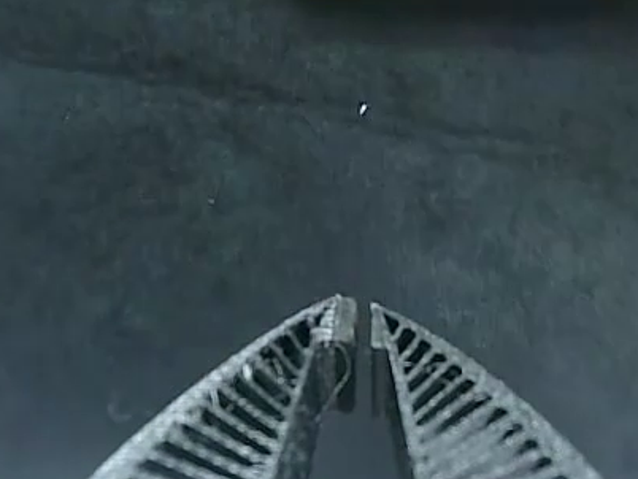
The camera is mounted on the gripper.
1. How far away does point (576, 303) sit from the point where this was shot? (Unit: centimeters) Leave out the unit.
24.4
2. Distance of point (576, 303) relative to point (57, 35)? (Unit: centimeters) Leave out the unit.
23.7
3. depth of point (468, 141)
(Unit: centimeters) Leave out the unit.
26.8
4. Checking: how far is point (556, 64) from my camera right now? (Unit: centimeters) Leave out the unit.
27.1
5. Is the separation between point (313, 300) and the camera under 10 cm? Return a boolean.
false
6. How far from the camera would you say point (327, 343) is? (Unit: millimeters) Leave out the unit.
122
